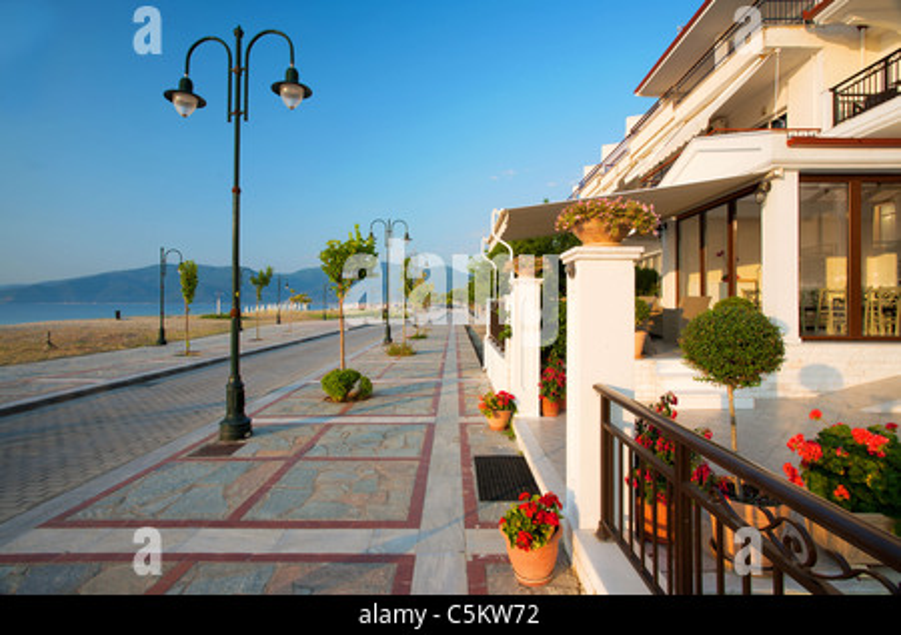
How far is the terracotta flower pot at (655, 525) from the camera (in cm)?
338.2
